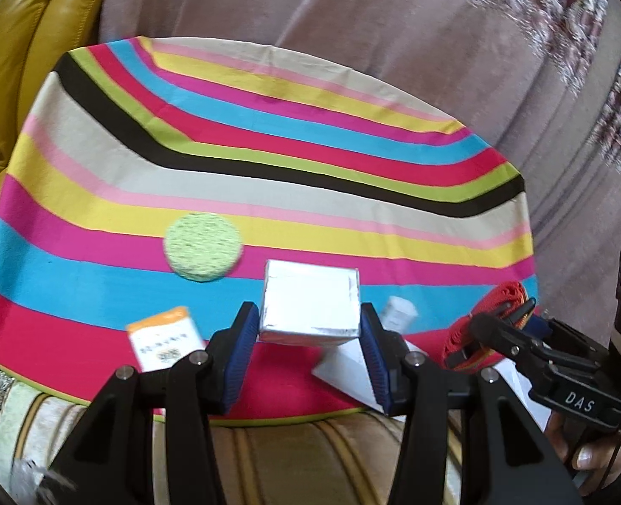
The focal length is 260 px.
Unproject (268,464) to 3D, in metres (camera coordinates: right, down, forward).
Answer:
(-0.024, 0.126, 0.115)

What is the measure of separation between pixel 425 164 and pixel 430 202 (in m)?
0.125

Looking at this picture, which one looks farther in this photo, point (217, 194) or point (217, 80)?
point (217, 80)

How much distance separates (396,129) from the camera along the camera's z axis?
55.7 cm

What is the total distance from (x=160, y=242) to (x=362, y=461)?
0.257 m

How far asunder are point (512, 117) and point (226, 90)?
71.4cm

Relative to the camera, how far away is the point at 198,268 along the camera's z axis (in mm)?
215

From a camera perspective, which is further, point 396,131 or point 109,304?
point 396,131

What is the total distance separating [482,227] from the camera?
46.8 centimetres

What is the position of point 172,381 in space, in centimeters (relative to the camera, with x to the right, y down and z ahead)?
(-4.1, 3.9, 6.4)

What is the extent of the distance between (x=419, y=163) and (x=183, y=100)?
51.8 centimetres

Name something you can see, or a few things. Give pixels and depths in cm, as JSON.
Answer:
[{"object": "round green sponge", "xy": [203, 247], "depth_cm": 22.9}, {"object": "white paper sheet", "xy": [347, 370], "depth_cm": 16.6}, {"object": "orange-and-white tissue packet", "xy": [164, 342], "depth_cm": 15.1}, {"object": "striped tablecloth", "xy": [261, 179], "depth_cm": 35.1}, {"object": "silver foil box", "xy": [311, 302], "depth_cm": 11.0}, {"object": "striped cushion", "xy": [304, 455], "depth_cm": 12.7}]

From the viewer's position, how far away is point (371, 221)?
1.206 ft

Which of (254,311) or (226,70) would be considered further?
(226,70)

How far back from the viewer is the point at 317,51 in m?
0.441

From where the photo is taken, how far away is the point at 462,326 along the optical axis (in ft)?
0.480

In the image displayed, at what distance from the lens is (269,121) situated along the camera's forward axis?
45.6 centimetres

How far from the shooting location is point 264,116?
0.456 meters
